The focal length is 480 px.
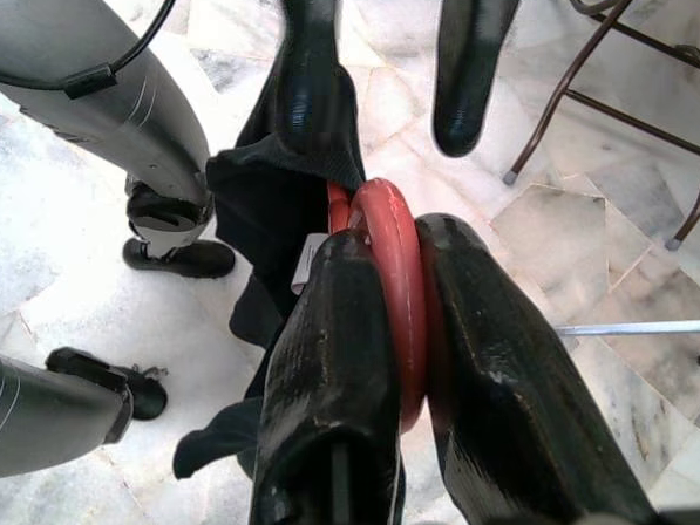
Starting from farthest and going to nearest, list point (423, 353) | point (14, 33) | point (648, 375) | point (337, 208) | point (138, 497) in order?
point (648, 375), point (138, 497), point (14, 33), point (337, 208), point (423, 353)

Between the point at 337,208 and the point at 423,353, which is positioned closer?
the point at 423,353

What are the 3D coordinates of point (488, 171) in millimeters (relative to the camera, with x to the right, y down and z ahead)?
(297, -196, 1012)

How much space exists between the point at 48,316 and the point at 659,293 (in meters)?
1.195

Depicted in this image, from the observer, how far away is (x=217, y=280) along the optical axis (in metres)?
0.816

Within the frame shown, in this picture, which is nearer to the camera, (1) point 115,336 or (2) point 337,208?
(2) point 337,208

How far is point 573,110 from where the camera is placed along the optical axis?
110.5 centimetres

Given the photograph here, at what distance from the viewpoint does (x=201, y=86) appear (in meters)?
0.899

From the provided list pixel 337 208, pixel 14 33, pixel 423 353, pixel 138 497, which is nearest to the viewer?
pixel 423 353

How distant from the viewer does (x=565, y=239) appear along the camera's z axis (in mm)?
1013

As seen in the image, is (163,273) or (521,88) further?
(521,88)

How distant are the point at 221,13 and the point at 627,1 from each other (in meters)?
0.790

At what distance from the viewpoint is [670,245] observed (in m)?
1.067

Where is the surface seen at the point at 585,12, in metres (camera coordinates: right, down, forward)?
(0.513, -0.545, 1.017)

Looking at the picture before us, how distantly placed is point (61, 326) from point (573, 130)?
3.653 feet

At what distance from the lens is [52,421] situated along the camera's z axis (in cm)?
33.5

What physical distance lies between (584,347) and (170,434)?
31.74 inches

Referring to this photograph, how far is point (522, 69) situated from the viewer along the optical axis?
3.603 feet

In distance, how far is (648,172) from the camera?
3.650 feet

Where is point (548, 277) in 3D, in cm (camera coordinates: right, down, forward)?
(41.3, 3.1, 98.3)

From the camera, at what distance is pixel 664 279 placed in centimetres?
104.9

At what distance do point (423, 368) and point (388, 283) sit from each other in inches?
0.54

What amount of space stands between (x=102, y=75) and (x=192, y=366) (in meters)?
0.583
